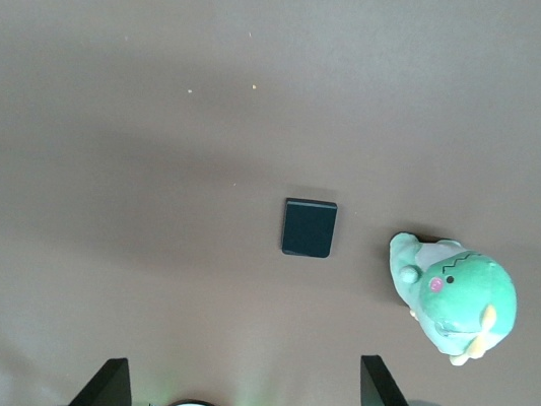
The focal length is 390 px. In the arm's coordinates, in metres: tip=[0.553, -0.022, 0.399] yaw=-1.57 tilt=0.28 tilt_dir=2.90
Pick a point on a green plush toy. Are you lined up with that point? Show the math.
Green plush toy: pixel (459, 294)
Where the gripper would land: (279, 154)
Offset right in the image ≈ 0.198 m
Offset up in the image ≈ -0.116 m
Image right, in the arm's axes = (cos(yaw), sin(yaw)) = (cos(-1.57), sin(-1.57)) = (0.001, -1.000)
Image up, in the arm's axes = (-sin(yaw), cos(yaw)) = (1.000, 0.001)
Move = offset right × image right + offset up × image up = 0.198 × (0.001, -1.000) + (-0.116) × (1.000, 0.001) = (-0.116, -0.198) m
New position = tip + move = (0.553, -0.022) + (-0.116, -0.198) = (0.437, -0.220) m
Distance to move = √((-0.116)² + (-0.198)²) = 0.229 m
Lined up (within 0.02 m)? 0.229 ≥ 0.02, so no
